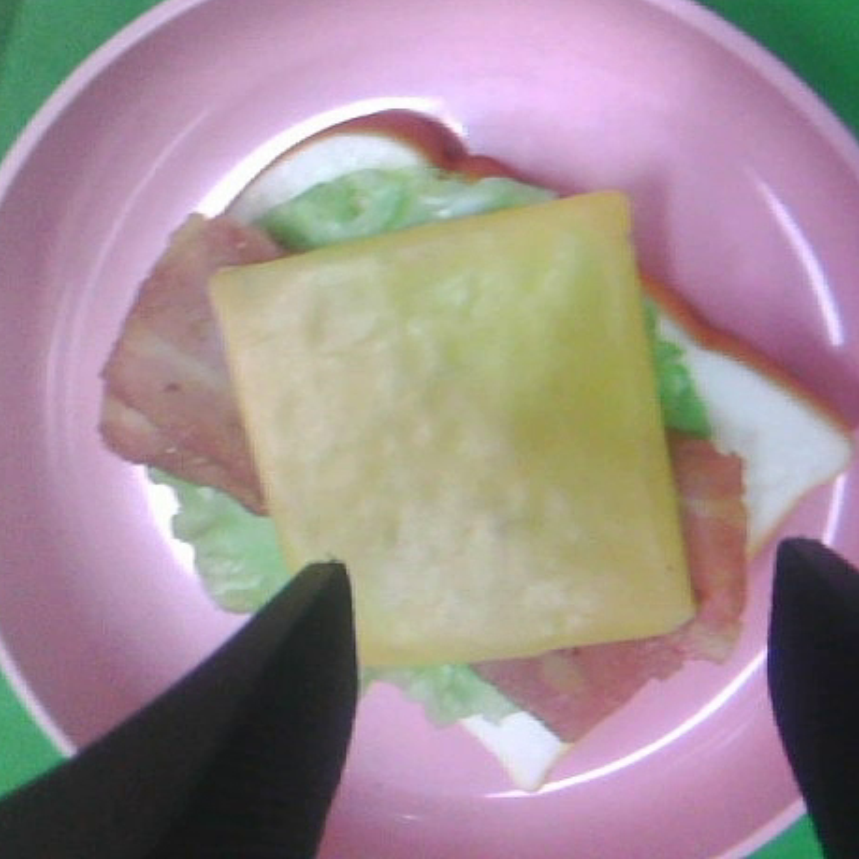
true width of the cheese - 8.2 cm
the plate camera range - 18.8 cm
the cheese depth - 18.8 cm
